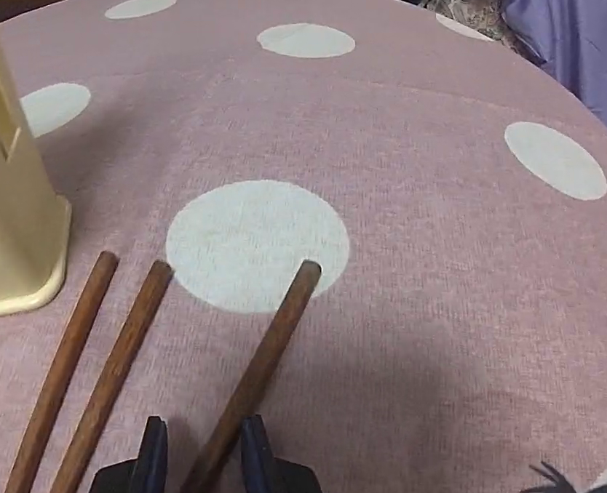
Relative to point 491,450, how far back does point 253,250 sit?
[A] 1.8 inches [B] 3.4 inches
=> A
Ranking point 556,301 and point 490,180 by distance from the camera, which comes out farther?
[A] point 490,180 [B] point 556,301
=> A
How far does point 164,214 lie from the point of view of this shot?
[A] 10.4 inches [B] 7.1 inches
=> B
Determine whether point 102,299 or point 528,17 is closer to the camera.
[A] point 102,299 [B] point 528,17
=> A
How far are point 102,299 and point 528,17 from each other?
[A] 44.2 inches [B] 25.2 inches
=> B
